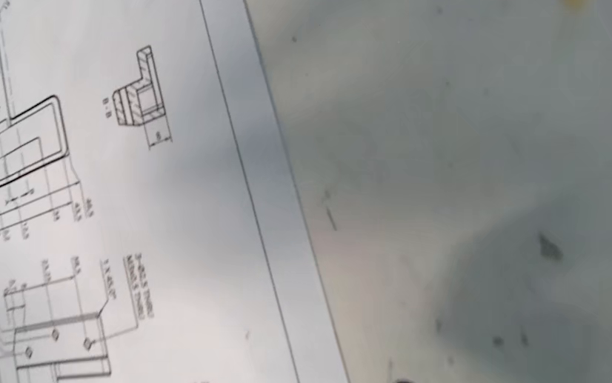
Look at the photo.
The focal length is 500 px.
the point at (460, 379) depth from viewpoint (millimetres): 122
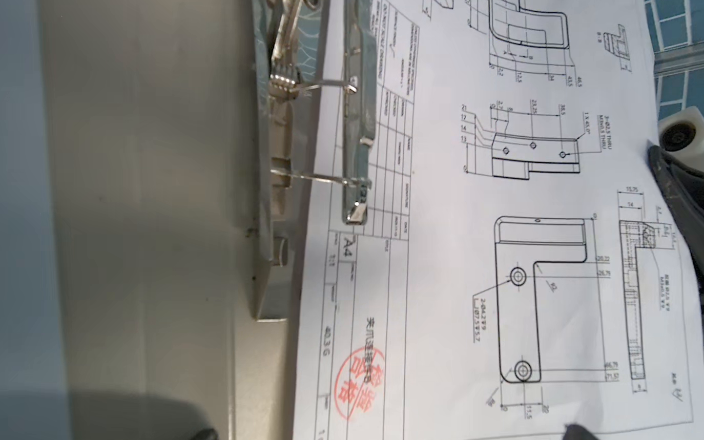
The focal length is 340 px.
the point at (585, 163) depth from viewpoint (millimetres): 172
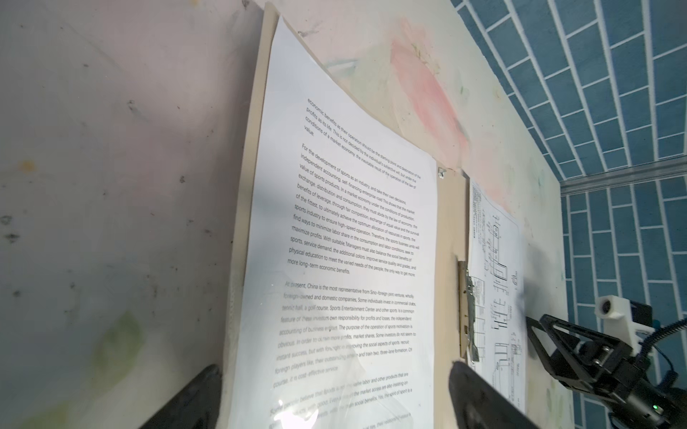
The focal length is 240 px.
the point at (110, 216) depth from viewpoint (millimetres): 106
